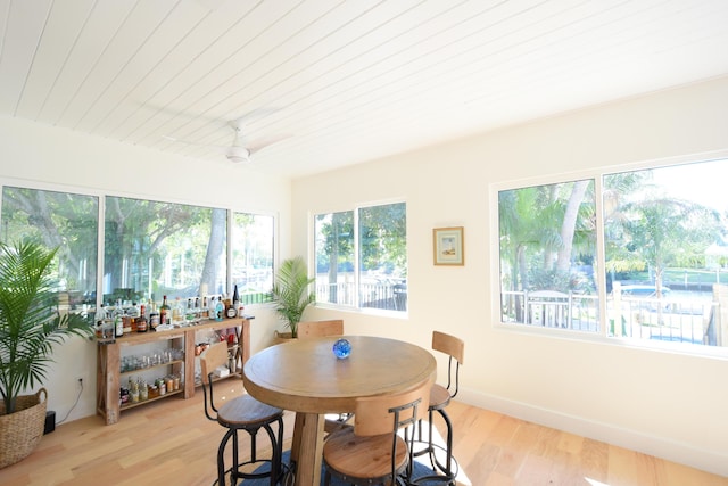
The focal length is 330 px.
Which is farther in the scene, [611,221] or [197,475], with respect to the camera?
[611,221]

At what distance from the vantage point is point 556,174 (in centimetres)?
284

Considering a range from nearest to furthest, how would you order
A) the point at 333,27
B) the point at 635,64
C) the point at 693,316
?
the point at 333,27 < the point at 635,64 < the point at 693,316

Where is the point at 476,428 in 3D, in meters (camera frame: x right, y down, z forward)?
(0.96, 1.58, 2.78)

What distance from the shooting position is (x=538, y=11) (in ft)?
5.17

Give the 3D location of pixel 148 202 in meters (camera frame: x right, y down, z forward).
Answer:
(-2.37, -0.45, 3.58)

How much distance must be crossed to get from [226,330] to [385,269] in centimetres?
209

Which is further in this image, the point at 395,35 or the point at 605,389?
the point at 605,389

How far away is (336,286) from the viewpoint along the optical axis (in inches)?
179

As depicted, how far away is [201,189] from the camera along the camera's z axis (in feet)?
13.1

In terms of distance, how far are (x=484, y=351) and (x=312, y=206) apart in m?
2.95

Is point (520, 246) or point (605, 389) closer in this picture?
point (605, 389)

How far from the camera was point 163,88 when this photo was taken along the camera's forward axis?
227 cm

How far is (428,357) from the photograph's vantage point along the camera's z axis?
2.06 meters

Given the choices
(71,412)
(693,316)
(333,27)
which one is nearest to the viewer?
(333,27)

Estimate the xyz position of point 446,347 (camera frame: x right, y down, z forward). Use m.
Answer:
(0.61, 0.77, 2.40)

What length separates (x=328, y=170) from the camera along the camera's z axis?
14.9ft

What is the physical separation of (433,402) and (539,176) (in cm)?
215

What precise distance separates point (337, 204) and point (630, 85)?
10.4 feet

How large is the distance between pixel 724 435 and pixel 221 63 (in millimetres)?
4041

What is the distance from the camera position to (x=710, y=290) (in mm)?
2338

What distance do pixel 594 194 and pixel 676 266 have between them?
2.54ft

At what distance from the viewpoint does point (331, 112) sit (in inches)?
107
